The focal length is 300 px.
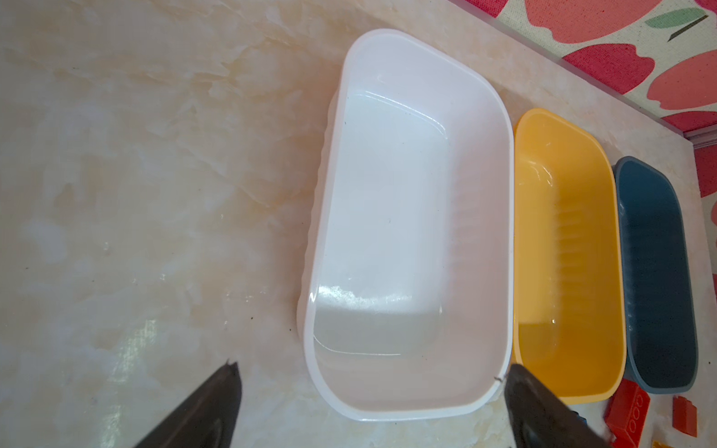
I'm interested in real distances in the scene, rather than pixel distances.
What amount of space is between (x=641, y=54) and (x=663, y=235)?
0.272 m

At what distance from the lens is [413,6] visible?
1.030 ft

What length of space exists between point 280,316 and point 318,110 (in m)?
0.157

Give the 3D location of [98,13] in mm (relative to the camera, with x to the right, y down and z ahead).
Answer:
(-169, -128, 199)

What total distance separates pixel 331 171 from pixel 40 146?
0.548 ft

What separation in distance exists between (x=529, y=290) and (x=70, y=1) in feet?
1.471

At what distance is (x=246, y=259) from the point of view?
22.2cm

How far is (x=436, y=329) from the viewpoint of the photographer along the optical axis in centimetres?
28.0

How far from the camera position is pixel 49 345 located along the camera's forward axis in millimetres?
177

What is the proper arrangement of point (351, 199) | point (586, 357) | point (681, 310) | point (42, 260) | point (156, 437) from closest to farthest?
point (156, 437)
point (42, 260)
point (351, 199)
point (586, 357)
point (681, 310)

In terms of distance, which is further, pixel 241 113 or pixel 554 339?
pixel 554 339

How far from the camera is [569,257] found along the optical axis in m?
0.349

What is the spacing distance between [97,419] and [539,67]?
1.785 ft

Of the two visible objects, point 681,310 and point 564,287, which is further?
point 681,310

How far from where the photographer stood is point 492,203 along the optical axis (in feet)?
0.859

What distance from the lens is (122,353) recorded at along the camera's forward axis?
0.190 m

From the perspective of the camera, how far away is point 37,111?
183 millimetres

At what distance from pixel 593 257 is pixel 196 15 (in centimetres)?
43.3

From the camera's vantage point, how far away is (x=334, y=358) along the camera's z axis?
0.779 ft

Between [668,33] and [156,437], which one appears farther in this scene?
[668,33]

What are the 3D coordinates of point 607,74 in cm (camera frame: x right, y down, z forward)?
(43.2, -24.2, 49.3)

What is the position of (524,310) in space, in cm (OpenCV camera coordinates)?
(18.2, 8.7, 33.0)

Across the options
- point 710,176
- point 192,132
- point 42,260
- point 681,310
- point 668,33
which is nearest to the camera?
point 42,260
